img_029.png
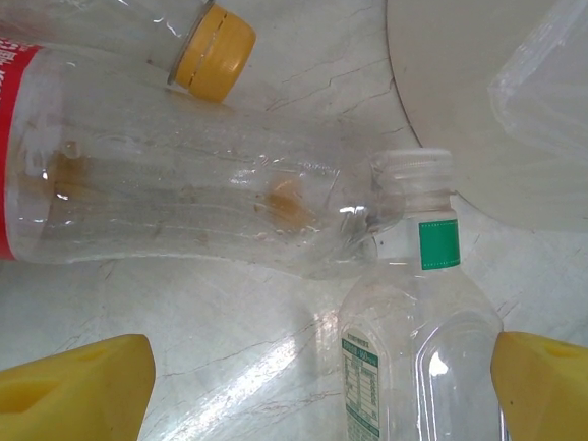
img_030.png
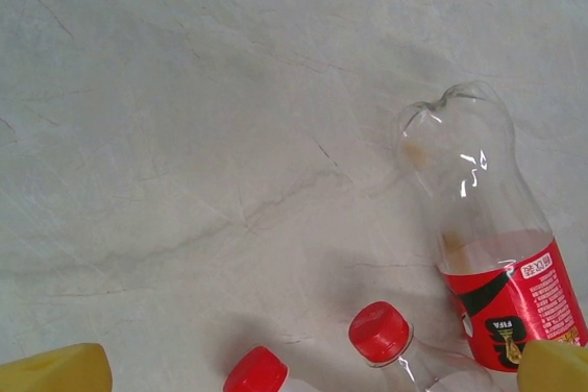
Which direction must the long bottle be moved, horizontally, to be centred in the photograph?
left

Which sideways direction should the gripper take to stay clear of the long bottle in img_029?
right

